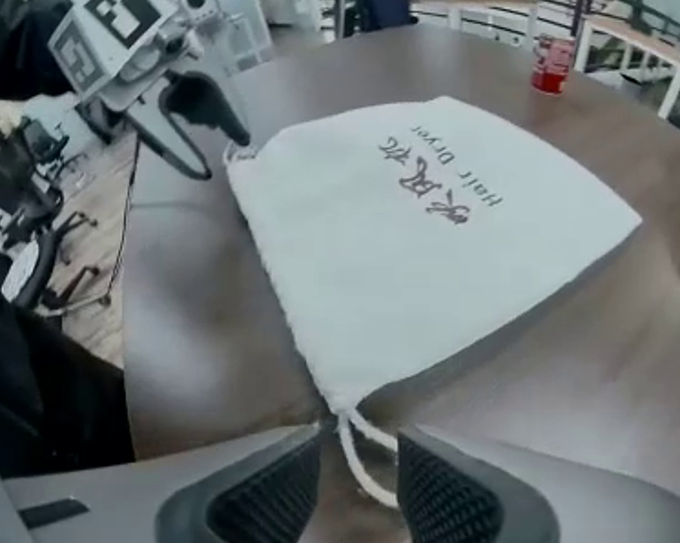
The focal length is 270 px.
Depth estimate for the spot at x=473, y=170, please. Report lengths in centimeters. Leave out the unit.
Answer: 20.8
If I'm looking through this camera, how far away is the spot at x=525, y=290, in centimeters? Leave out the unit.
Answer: 14.8
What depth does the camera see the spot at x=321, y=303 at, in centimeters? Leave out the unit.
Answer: 17.3
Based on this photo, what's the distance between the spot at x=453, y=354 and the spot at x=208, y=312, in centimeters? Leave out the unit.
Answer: 17.3
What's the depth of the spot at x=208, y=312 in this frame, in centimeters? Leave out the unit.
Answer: 19.8
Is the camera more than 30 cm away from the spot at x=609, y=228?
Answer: no
